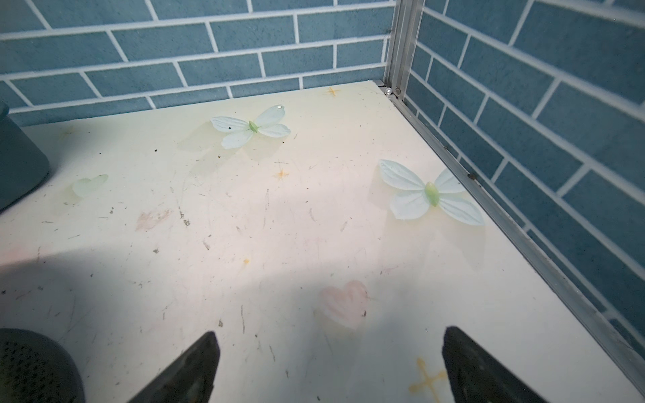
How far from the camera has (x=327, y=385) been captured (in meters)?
0.138

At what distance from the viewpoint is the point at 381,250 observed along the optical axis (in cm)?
19.4

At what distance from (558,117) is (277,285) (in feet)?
0.927

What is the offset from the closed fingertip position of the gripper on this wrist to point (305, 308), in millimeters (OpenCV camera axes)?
(-16, 16, 71)

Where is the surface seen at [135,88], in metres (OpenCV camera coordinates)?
(-0.299, -0.179, 0.353)

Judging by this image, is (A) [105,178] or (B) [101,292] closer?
(B) [101,292]

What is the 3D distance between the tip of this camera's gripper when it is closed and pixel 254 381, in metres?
0.079

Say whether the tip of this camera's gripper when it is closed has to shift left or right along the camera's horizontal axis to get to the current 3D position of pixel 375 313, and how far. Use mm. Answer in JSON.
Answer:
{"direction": "right", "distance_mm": 35}

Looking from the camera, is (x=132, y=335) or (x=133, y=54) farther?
(x=133, y=54)

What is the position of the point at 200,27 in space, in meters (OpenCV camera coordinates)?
(-0.182, -0.244, 0.322)

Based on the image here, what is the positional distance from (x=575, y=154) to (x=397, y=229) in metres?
0.166

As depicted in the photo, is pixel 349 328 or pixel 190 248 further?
pixel 190 248

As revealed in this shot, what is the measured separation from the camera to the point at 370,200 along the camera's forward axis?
0.750 feet

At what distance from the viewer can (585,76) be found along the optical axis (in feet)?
0.597

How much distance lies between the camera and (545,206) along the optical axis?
9.17 inches

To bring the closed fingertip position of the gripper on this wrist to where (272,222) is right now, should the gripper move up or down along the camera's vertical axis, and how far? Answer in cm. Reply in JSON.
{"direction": "up", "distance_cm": 4.0}

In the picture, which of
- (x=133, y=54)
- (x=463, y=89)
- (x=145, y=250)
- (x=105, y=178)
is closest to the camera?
(x=145, y=250)

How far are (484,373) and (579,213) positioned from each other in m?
0.229

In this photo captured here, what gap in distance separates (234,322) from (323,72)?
397 millimetres

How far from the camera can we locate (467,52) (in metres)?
0.286

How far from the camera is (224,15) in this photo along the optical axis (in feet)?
1.047

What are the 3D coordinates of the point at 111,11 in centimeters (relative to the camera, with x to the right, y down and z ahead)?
(-27.6, -23.8, 29.0)

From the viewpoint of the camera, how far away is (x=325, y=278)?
0.179 meters

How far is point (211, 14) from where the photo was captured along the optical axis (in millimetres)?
316

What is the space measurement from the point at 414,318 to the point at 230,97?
0.418 metres

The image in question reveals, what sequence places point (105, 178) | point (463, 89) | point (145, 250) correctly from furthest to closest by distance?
point (463, 89) → point (105, 178) → point (145, 250)

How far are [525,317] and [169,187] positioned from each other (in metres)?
0.334
